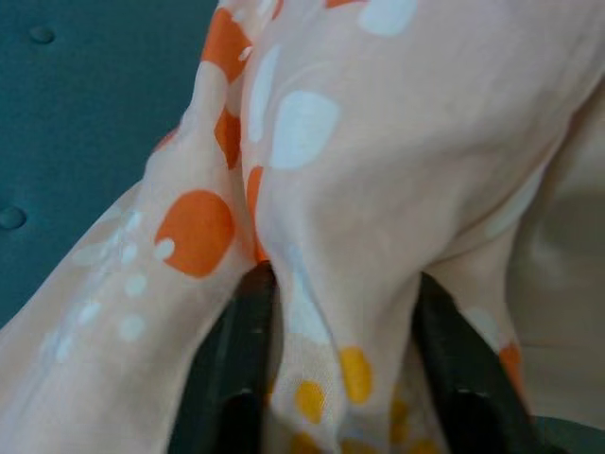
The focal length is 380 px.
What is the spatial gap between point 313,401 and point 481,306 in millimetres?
49

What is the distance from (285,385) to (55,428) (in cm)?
5.6

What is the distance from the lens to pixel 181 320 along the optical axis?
0.097m

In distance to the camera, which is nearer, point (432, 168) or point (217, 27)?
point (432, 168)

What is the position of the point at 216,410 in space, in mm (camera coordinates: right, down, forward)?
(-15, 34, 69)

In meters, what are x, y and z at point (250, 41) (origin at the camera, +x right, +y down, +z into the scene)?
(-0.019, -0.070, 0.148)

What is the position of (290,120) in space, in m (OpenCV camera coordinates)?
(-0.002, -0.022, 0.083)

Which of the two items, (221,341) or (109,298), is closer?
(221,341)

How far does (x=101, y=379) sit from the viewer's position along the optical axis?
0.295 feet

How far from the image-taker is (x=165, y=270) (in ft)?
0.338

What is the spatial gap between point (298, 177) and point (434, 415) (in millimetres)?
54

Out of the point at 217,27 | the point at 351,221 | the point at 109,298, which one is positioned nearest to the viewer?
the point at 351,221

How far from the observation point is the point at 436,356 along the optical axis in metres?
0.076

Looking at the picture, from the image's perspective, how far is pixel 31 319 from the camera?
0.473 ft

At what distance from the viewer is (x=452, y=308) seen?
0.086 meters

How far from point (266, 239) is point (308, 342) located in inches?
1.24

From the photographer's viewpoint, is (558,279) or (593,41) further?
(558,279)

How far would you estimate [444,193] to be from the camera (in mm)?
78

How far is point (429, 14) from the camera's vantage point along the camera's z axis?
7.6 cm

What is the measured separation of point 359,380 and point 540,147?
0.062 m

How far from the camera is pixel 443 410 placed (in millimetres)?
73

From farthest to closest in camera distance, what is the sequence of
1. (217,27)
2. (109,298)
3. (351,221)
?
(217,27) → (109,298) → (351,221)

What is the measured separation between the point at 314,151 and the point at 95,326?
72 millimetres
